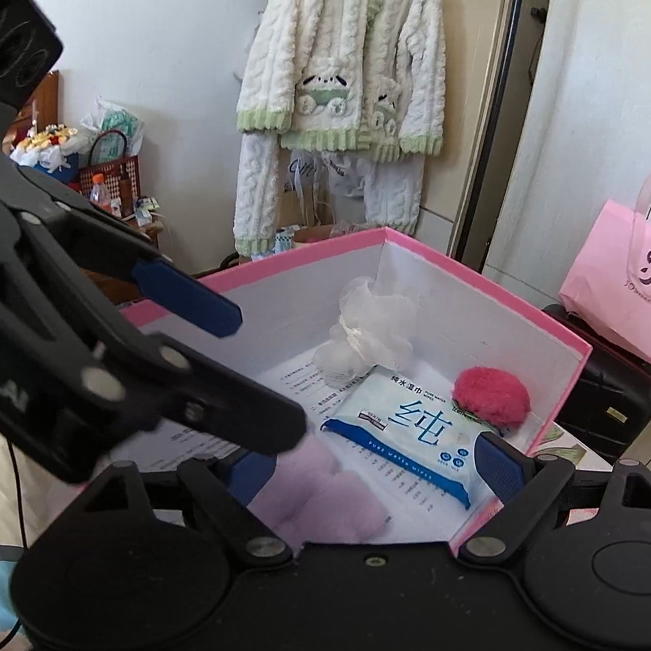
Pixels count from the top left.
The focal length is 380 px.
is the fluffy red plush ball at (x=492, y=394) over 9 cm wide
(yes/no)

No

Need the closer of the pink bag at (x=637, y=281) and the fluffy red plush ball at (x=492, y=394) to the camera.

The fluffy red plush ball

